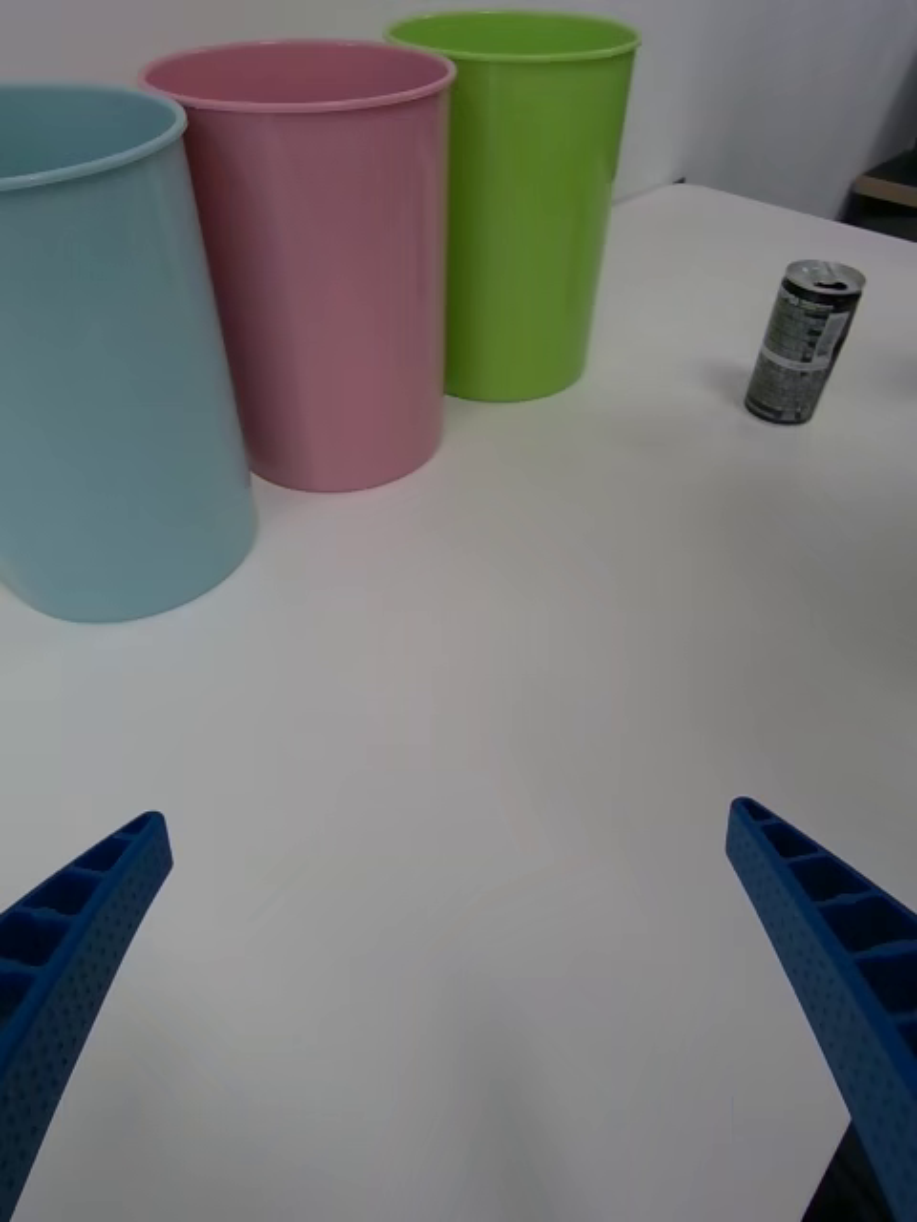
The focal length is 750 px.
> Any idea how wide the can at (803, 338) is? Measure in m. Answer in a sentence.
A grasp on the can at (803, 338) requires a jaw opening of about 0.051 m.
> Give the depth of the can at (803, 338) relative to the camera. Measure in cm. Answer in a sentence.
Along the camera's viewing axis, the can at (803, 338) is 50.1 cm out.
